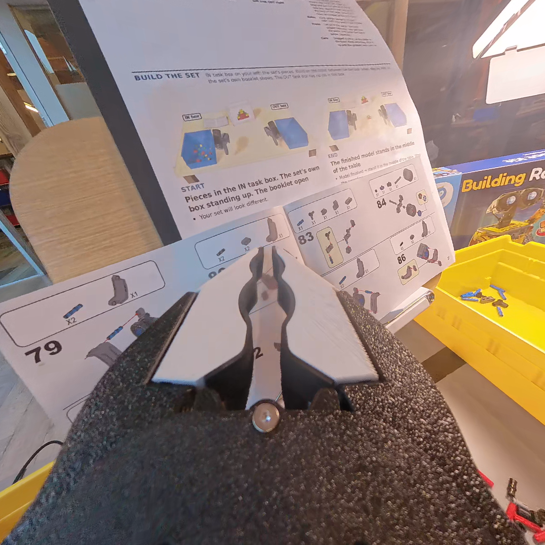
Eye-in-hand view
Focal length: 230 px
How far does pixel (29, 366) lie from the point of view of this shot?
About 0.114 meters
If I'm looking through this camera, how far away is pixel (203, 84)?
About 0.166 meters
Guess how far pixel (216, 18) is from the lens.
About 0.178 meters
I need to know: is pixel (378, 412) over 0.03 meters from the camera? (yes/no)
Yes
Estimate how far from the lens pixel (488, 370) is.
About 0.298 meters
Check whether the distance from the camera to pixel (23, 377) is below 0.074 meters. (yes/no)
No
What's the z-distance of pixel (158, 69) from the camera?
About 0.156 meters
